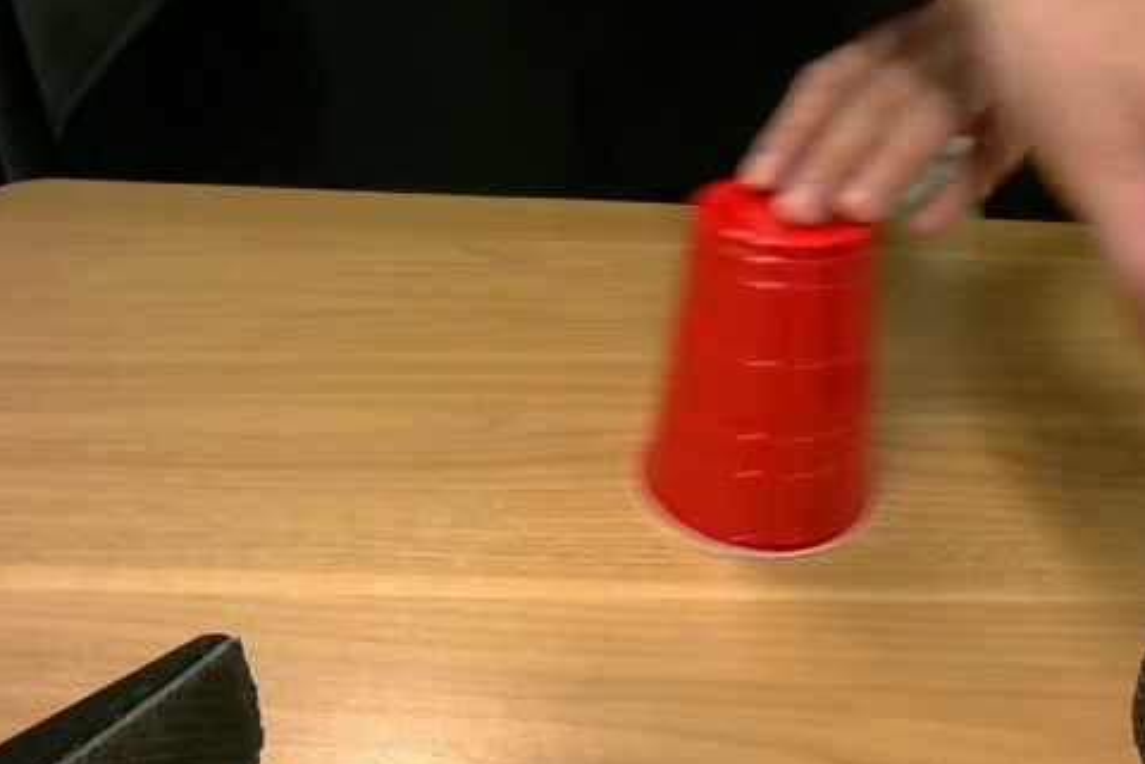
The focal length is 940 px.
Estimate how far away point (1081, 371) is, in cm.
46.3
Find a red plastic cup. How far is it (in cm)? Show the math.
Position in the image: (757, 464)
Endpoints: (742, 549), (804, 228)
Span in the image = sqrt((804 - 742)**2 + (549 - 228)**2) = 327 px
Real span ~ 11.6 cm
Distance = focal length * real span / span in the image = 940 * 11.6 / 327 = 33.3 cm
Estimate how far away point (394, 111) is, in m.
0.652
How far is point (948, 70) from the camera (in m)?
0.340
